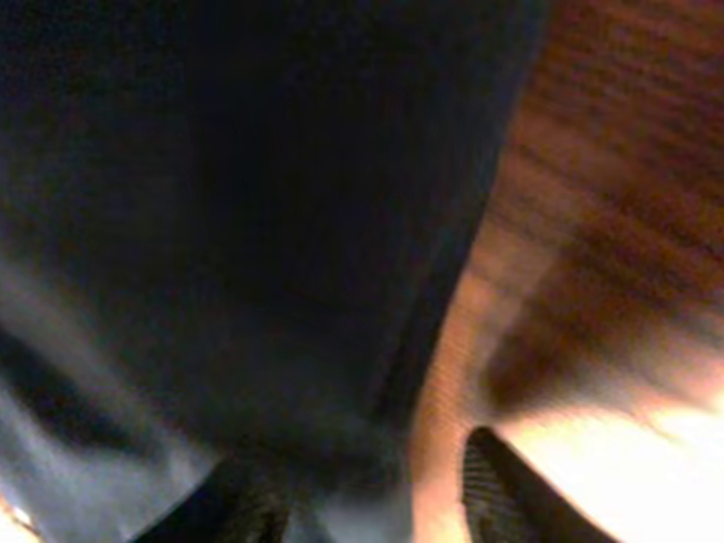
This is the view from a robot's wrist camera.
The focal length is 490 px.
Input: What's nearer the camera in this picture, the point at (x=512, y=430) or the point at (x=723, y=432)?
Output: The point at (x=723, y=432).
